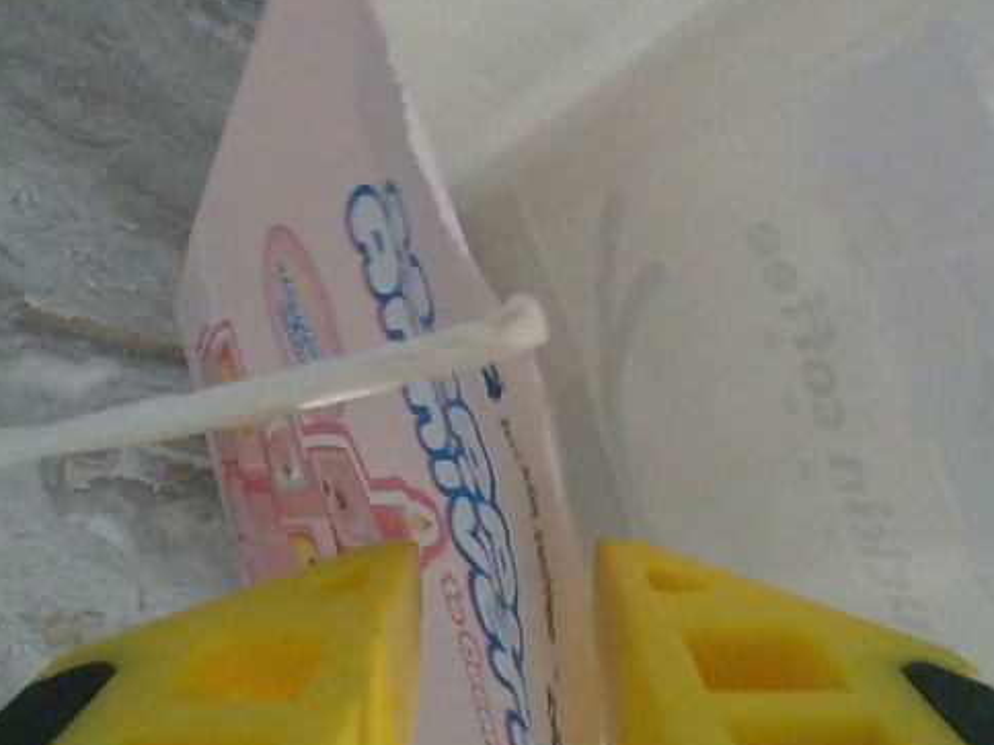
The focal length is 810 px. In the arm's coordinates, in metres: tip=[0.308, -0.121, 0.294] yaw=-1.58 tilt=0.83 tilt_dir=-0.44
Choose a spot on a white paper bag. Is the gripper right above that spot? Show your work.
White paper bag: pixel (814, 304)
Spot straight below the gripper: (494, 585)
Error right in the image: about 0.098 m
Error up in the image: about 0.056 m
Image right, in the arm's axes = (cos(yaw), sin(yaw)) = (cos(-1.58), sin(-1.58)) = (-0.009, -1.000)
Image up, in the arm's axes = (-sin(yaw), cos(yaw)) = (1.000, -0.009)
Move = error right * image right + error up * image up = 0.098 * (-0.009, -1.000) + 0.056 * (1.000, -0.009) = (0.055, -0.099) m
Goal = tip + move = (0.308, -0.121) + (0.055, -0.099) = (0.363, -0.220) m
Length of the move = sqrt(0.055^2 + (-0.099)^2) = 0.113 m
Lined up (within 0.02 m)? 0.113 >= 0.02, so no
